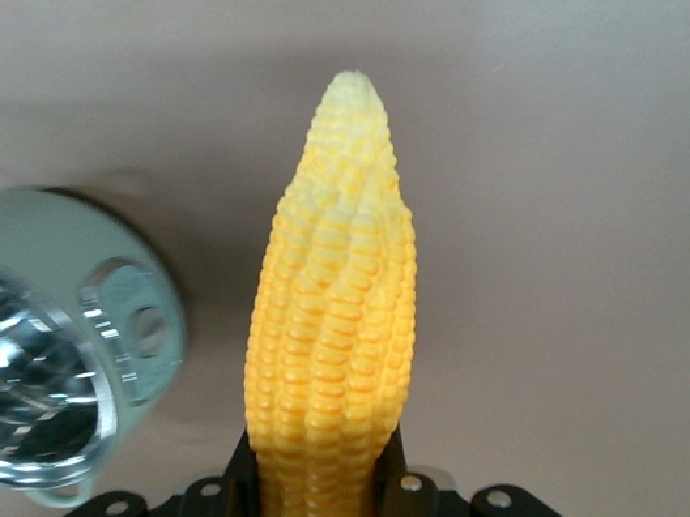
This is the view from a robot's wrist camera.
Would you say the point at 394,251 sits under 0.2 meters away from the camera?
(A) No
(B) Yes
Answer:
(B)
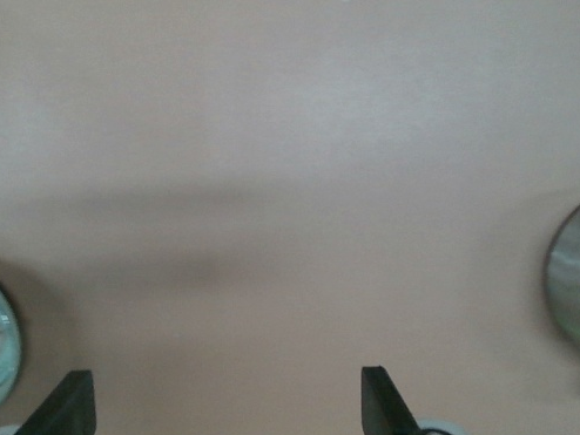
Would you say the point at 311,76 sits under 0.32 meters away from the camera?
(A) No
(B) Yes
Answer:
(A)
